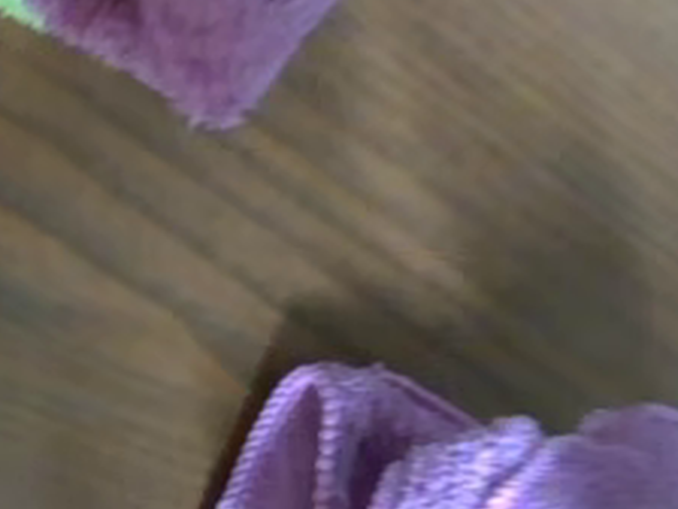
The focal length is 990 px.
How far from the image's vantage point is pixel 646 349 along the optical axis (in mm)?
304

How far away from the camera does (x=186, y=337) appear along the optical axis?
22.0 centimetres

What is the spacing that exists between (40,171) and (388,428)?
0.091 metres

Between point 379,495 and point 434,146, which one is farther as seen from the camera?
point 434,146

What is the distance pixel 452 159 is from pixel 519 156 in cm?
2.3

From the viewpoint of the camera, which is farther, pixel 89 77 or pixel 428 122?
pixel 428 122

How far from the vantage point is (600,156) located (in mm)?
293

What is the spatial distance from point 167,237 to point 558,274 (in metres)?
0.118

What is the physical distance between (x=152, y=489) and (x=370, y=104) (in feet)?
0.349

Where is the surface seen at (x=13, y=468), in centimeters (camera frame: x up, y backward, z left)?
(-4.4, -19.8, 6.8)

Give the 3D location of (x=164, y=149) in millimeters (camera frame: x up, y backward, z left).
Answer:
(23, -216, 39)

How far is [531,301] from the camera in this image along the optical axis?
27.9 cm

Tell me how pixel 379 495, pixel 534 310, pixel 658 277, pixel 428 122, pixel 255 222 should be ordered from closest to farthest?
1. pixel 379 495
2. pixel 255 222
3. pixel 428 122
4. pixel 534 310
5. pixel 658 277

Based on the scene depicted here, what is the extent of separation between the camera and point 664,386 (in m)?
0.308

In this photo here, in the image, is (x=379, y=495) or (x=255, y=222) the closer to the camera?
(x=379, y=495)

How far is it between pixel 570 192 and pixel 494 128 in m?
0.032

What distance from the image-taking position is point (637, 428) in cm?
22.4

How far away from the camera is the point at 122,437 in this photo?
212 millimetres

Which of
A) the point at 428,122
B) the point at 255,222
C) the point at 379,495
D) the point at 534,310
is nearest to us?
the point at 379,495

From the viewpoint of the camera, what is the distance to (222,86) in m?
0.142

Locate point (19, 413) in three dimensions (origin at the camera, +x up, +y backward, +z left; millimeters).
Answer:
(-33, -199, 67)

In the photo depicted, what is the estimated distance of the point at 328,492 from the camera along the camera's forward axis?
198mm

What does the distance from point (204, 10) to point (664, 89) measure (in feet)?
0.683
